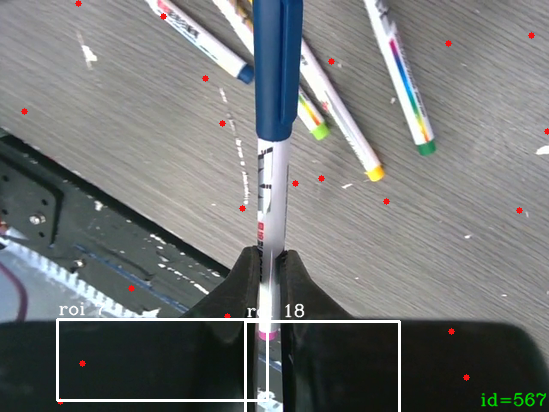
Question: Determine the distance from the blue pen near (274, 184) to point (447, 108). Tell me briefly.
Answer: Somewhere around 12.7 centimetres.

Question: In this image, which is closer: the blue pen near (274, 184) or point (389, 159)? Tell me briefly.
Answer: Going with the blue pen near (274, 184).

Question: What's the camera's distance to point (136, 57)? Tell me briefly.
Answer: I'd say 23.6 centimetres.

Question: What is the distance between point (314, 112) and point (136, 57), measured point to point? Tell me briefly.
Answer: My estimate is 12.1 centimetres.

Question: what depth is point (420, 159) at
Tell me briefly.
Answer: Depth: 21.1 centimetres.

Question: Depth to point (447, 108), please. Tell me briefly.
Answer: Around 19.4 centimetres.

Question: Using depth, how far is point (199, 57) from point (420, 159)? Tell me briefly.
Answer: Looks like 14.3 centimetres.

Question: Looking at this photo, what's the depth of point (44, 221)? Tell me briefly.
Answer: Roughly 32.8 centimetres from the viewpoint.

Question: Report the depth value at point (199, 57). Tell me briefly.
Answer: I'd estimate 22.4 centimetres.

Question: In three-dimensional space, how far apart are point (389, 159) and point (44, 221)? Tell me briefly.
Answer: That's roughly 29.7 centimetres.

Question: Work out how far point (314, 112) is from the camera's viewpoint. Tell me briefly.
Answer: It's 20.9 centimetres away.

